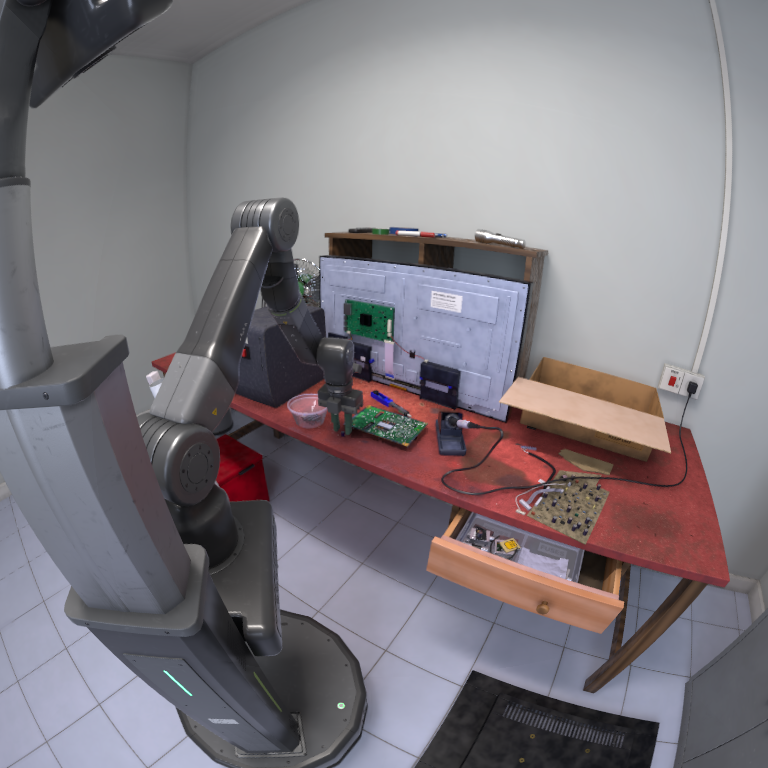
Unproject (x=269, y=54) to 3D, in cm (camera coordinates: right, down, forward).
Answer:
(-62.6, -180.2, 140.7)

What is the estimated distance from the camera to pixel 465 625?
118.5 centimetres

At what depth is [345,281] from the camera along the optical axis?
1257 millimetres

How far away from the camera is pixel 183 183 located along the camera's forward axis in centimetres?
207.6

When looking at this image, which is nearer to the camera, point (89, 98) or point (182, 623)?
point (182, 623)

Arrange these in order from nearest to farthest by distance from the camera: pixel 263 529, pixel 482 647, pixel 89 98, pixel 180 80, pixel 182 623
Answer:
pixel 182 623, pixel 263 529, pixel 482 647, pixel 89 98, pixel 180 80

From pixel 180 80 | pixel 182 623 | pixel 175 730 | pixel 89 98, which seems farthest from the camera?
pixel 180 80

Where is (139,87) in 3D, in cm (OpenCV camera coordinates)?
(-157.1, -190.5, 148.1)

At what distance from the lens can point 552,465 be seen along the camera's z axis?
900mm

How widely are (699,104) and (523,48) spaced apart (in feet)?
2.164

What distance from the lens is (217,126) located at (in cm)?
177.3

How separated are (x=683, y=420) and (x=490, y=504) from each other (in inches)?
37.31

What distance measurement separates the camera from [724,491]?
103.5 centimetres

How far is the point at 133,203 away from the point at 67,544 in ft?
8.073

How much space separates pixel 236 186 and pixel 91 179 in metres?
0.959

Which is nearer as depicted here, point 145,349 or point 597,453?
point 597,453

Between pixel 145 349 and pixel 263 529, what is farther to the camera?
pixel 145 349

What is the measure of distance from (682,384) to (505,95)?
121.8 centimetres

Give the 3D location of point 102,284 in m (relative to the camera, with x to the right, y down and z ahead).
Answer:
(-1.765, -0.624, 1.815)

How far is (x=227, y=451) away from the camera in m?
1.655

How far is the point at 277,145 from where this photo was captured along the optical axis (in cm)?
160.8

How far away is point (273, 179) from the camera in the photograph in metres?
1.700

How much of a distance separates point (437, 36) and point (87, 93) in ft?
6.622
